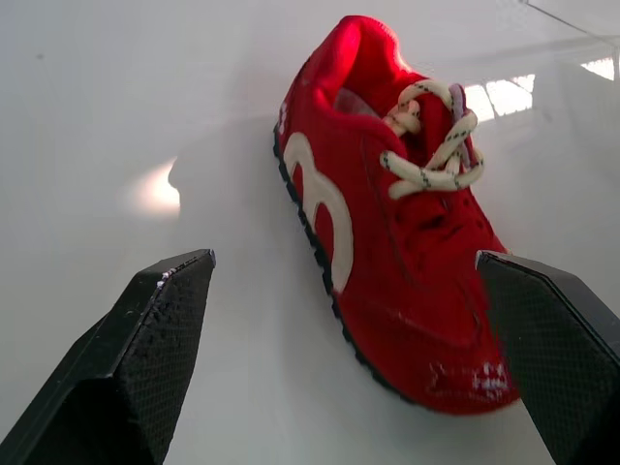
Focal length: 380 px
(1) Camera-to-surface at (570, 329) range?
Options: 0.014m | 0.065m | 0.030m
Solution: 0.065m
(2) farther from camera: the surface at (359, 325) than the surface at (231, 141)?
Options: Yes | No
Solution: No
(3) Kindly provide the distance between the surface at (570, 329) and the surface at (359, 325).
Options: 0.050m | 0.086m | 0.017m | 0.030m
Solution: 0.086m
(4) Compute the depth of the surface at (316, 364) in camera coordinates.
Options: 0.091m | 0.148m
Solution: 0.148m
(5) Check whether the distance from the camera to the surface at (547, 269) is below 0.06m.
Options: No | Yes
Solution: No
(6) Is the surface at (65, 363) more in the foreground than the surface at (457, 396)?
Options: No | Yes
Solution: Yes
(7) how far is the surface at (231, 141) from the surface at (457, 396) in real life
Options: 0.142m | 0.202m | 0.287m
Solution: 0.142m
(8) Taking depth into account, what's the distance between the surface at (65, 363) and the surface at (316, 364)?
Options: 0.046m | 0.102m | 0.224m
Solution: 0.102m
